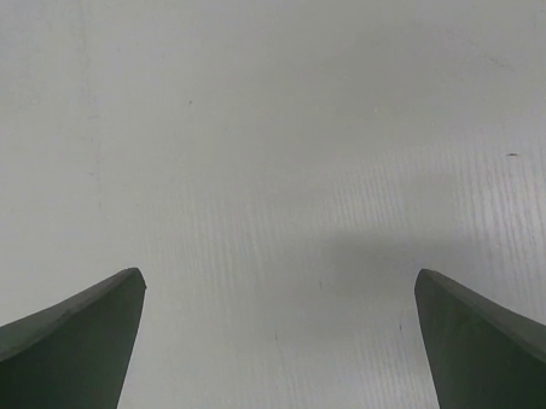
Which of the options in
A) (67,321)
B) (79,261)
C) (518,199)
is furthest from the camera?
(79,261)

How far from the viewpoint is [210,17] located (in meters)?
0.336

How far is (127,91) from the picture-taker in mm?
358

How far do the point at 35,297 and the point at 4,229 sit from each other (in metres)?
0.065

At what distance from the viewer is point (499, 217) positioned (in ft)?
0.888

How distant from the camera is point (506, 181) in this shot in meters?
0.270

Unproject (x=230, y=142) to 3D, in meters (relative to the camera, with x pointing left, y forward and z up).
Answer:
(0.030, 0.329, 0.042)

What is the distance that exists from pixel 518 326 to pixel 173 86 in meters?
0.300

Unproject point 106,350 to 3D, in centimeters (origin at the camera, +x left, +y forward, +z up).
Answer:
(4.3, 12.1, -3.8)

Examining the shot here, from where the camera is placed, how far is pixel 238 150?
326mm

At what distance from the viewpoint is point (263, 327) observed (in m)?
0.317

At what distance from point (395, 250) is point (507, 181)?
0.076 m

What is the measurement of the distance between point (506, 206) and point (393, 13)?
136mm

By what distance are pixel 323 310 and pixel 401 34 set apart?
18.0cm

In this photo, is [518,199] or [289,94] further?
[289,94]

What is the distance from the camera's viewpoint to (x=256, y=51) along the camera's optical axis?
324 mm

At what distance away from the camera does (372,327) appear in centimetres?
29.3

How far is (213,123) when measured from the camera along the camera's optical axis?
333 mm

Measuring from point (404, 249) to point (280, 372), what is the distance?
116 mm

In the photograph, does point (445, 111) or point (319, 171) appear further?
point (319, 171)

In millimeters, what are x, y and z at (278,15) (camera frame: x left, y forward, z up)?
(-4, 319, 126)

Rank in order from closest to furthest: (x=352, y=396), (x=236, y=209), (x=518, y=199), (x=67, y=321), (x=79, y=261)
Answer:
(x=67, y=321) < (x=518, y=199) < (x=352, y=396) < (x=236, y=209) < (x=79, y=261)
